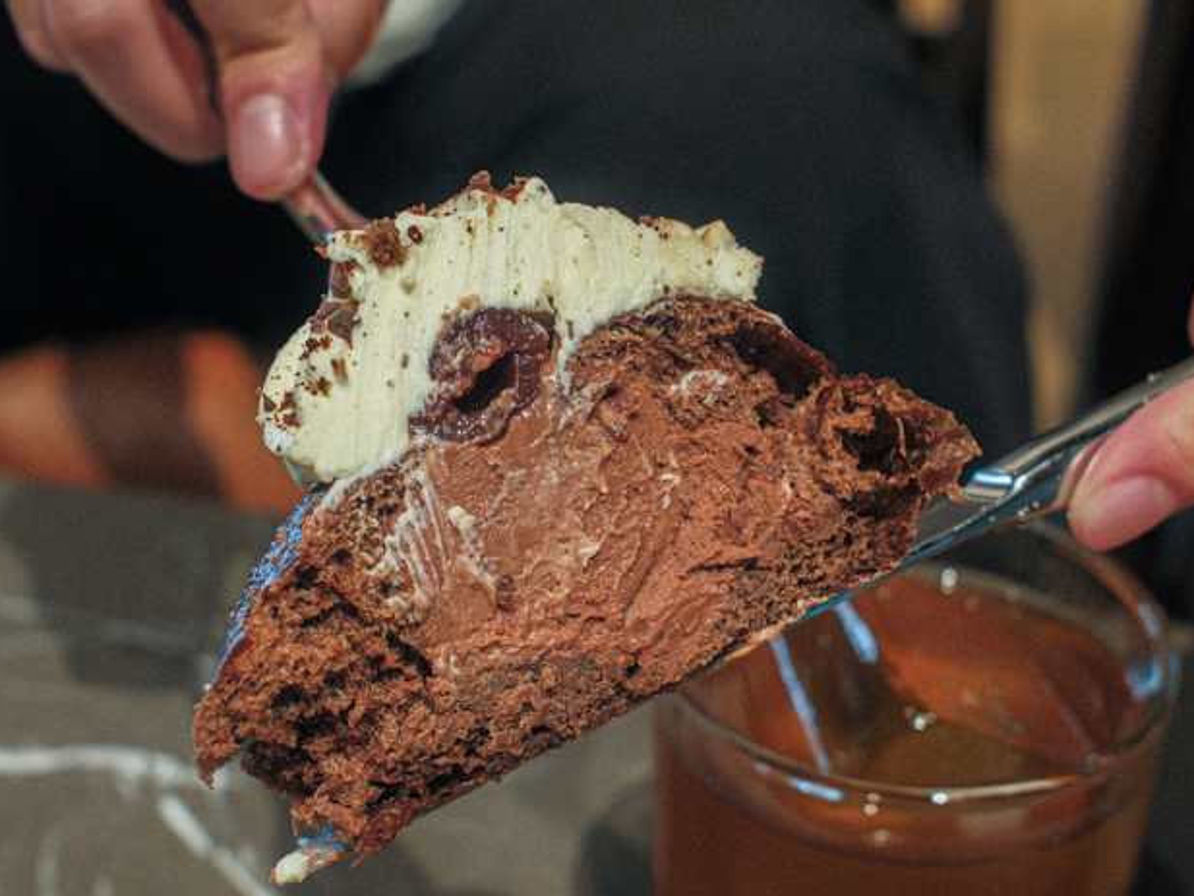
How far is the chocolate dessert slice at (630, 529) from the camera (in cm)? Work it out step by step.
Edges: (202, 775), (912, 390)
True size: about 9.9 cm
Size in the image = sqrt((912 - 202)^2 + (775 - 390)^2) = 808 px
Focal length: about 1990 px
Depth = focal length * true size / size in the image = 1990 * 9.9 / 808 = 24.4 cm
